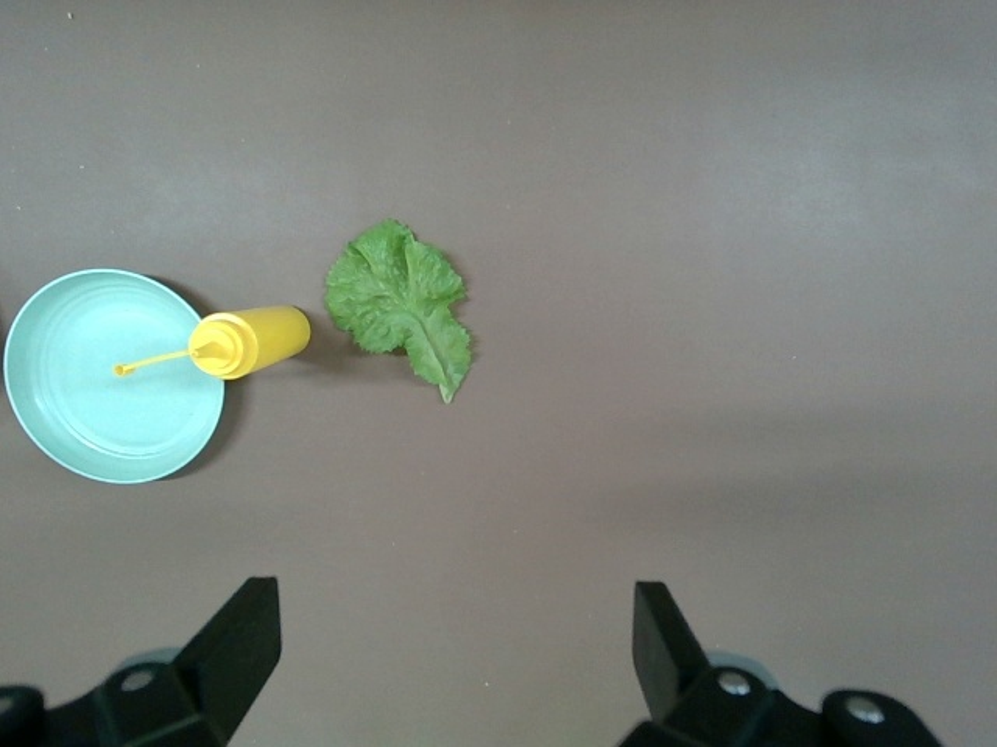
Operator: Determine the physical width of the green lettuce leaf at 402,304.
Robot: about 10.4 cm
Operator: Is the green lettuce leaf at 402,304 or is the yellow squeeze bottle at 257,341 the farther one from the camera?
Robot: the green lettuce leaf
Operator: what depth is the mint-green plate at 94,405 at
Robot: about 56.7 cm
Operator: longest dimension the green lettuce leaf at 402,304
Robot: about 14.7 cm
